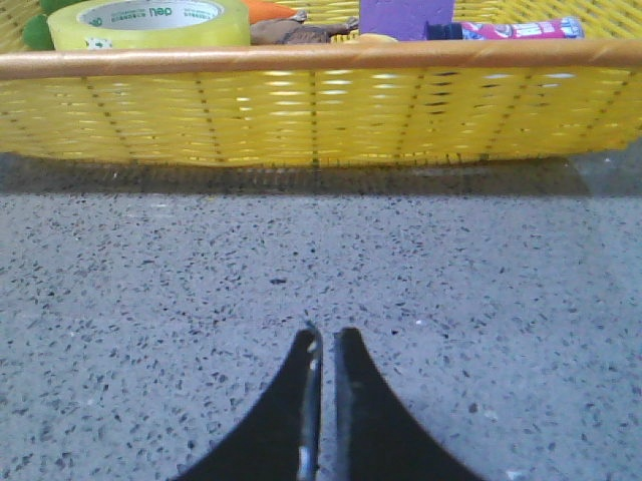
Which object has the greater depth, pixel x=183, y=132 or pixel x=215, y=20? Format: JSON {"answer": "pixel x=215, y=20"}
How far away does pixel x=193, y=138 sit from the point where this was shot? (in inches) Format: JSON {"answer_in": 9.0}
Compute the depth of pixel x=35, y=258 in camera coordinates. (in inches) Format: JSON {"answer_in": 8.0}
